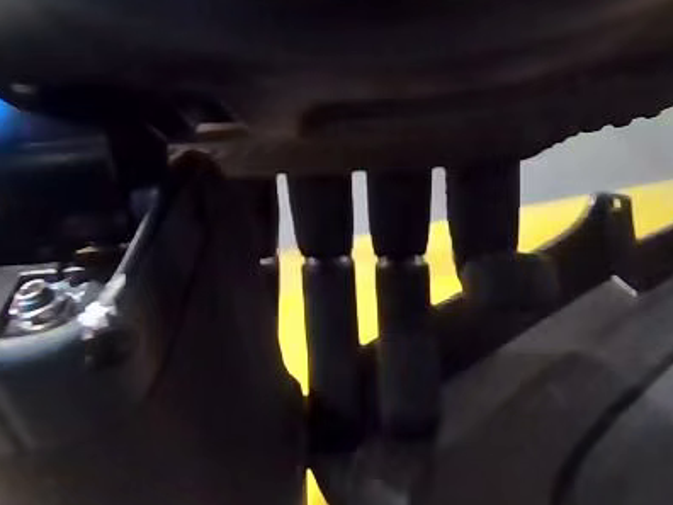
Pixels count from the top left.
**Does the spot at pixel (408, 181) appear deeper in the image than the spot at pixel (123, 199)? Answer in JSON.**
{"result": true}

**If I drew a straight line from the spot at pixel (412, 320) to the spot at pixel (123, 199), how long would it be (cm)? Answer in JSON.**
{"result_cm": 5.9}

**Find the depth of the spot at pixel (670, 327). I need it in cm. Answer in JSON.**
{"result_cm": 13.7}

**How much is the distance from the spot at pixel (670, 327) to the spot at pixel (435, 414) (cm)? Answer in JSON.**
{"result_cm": 7.6}

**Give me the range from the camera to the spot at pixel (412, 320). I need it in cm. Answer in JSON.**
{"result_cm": 9.9}

